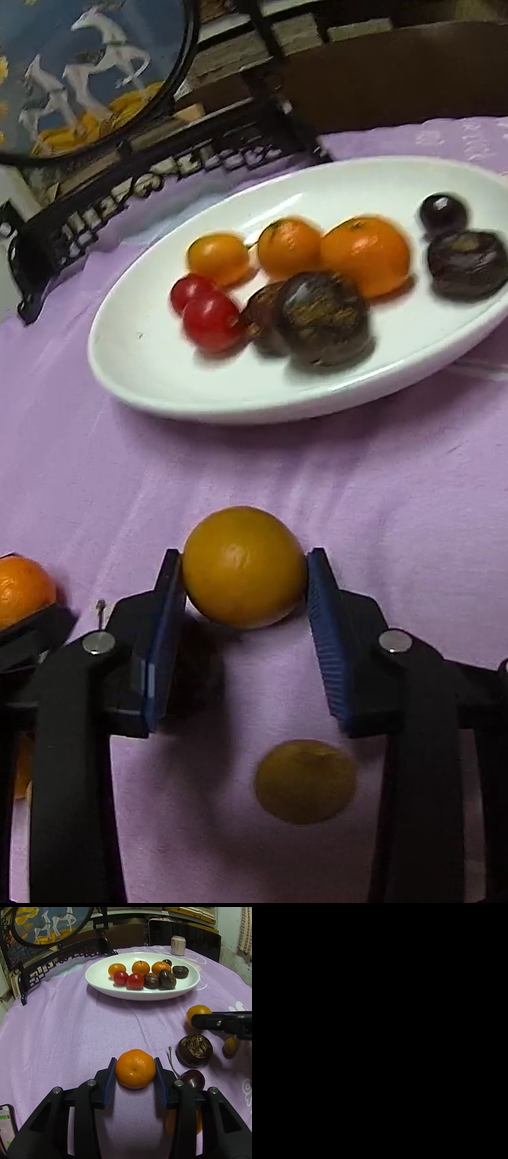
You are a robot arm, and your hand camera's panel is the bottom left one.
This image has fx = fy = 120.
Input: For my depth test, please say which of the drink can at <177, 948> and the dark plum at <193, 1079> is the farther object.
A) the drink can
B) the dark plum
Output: A) the drink can
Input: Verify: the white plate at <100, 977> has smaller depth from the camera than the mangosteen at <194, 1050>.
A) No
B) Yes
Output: A) No
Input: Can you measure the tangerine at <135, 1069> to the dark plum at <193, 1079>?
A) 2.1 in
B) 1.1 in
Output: A) 2.1 in
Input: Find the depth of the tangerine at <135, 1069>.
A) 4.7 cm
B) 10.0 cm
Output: B) 10.0 cm
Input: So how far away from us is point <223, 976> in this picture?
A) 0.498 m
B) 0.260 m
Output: B) 0.260 m
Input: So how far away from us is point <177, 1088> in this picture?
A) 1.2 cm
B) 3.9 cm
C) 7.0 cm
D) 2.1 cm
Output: C) 7.0 cm
